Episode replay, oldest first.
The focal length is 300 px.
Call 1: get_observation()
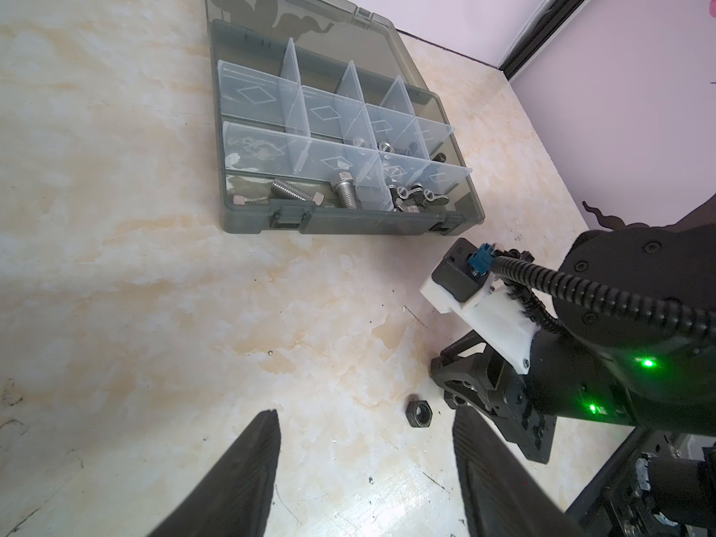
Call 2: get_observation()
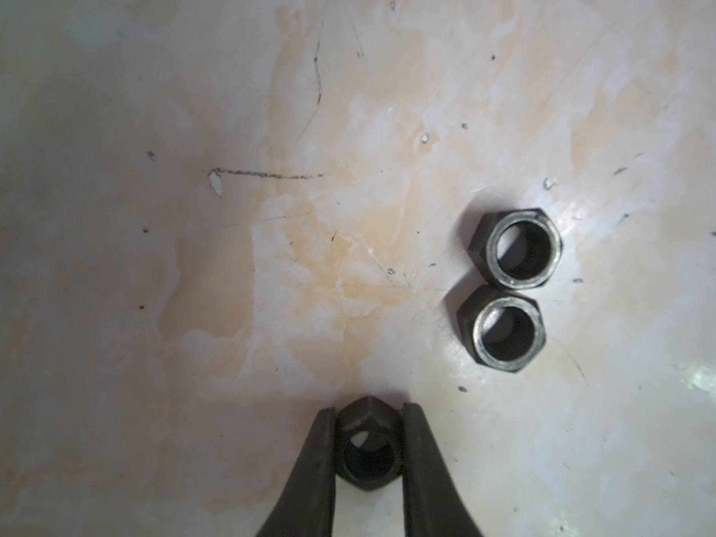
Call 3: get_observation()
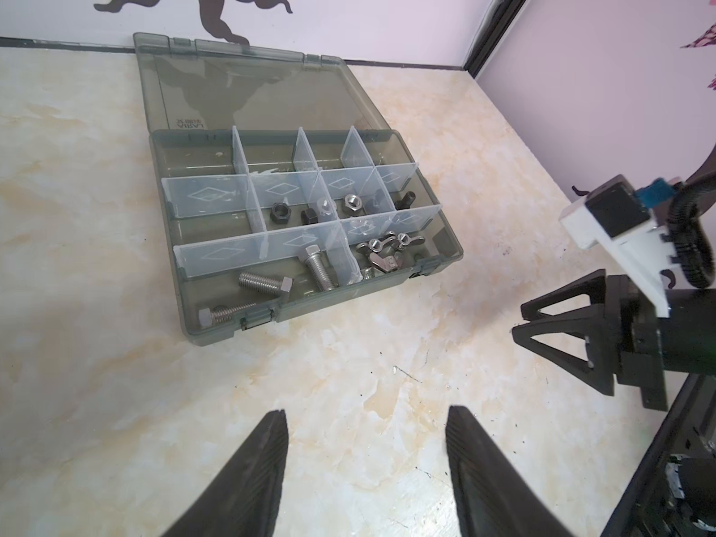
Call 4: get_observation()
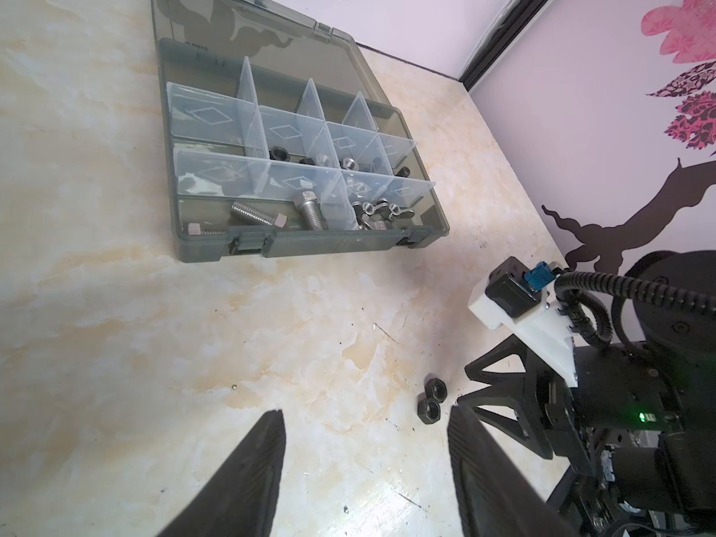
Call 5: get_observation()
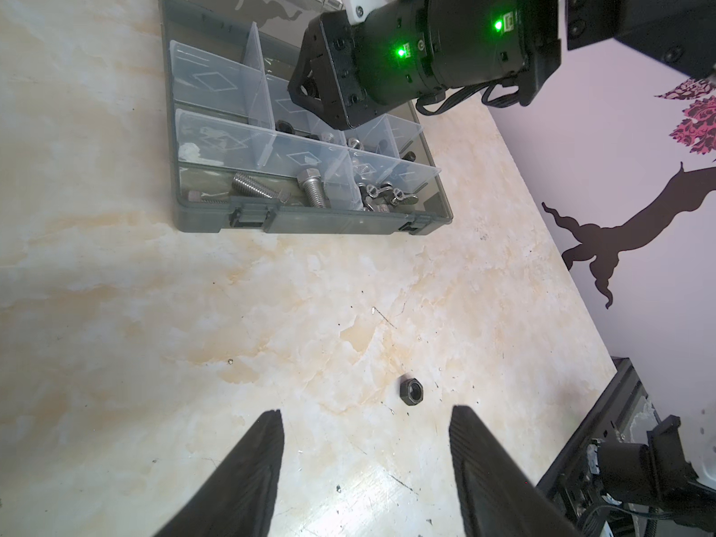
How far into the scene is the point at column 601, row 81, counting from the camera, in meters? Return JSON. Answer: {"estimate_m": 0.591}
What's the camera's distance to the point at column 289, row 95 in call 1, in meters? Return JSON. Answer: {"estimate_m": 0.294}
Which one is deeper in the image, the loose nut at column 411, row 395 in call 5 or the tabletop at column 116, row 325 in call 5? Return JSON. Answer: {"estimate": "loose nut"}
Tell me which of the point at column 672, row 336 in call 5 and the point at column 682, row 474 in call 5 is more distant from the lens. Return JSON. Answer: {"estimate": "point at column 672, row 336 in call 5"}
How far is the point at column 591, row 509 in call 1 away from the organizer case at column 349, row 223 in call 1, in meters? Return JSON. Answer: {"estimate_m": 0.400}
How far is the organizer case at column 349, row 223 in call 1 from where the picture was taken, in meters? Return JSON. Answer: {"estimate_m": 0.290}
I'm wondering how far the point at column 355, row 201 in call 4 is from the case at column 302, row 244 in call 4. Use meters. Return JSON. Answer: {"estimate_m": 0.114}
